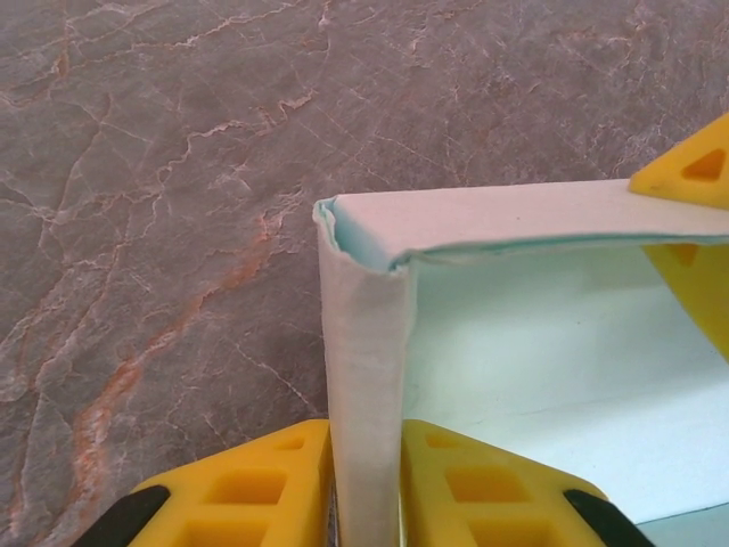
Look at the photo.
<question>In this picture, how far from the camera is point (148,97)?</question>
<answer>14.6 cm, roughly.</answer>
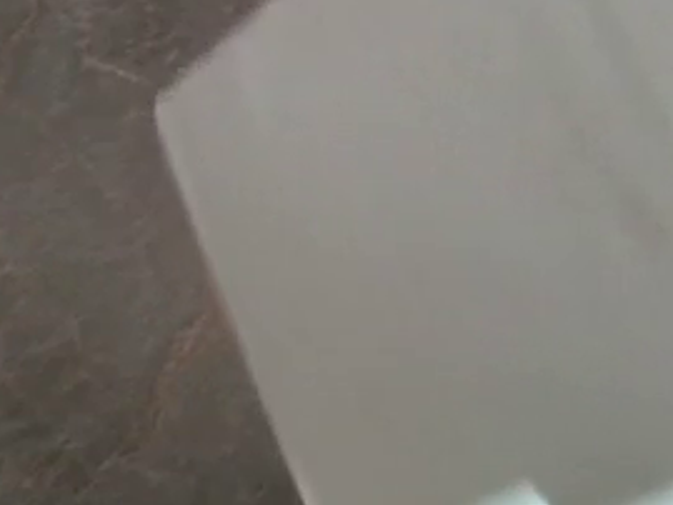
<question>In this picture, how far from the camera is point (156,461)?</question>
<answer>17.6 cm, roughly.</answer>
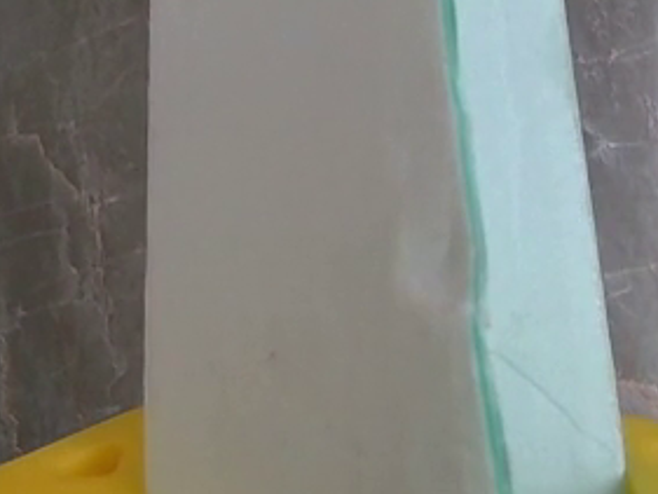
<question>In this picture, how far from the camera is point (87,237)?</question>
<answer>19.5 cm, roughly.</answer>
